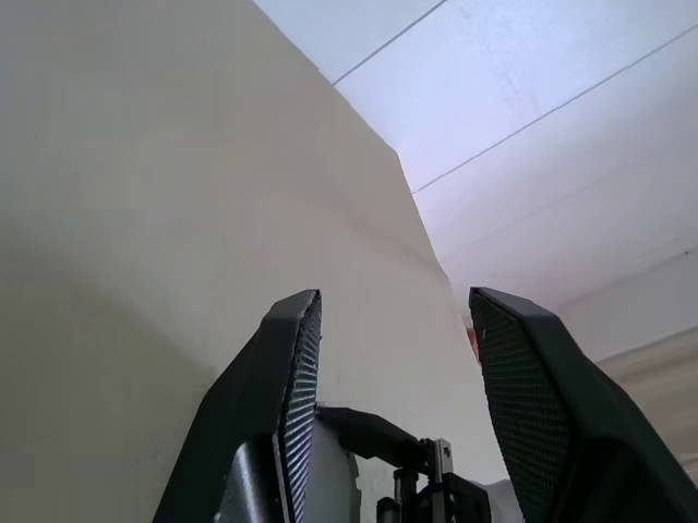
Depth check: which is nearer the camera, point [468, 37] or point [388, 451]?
Point [388, 451].

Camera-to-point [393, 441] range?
271 millimeters.

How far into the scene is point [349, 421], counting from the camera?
275 millimeters.

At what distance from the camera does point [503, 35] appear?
808 millimeters.

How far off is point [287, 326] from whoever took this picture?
77 millimeters.

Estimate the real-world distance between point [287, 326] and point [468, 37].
886 millimeters.

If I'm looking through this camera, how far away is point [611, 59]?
844 millimeters.

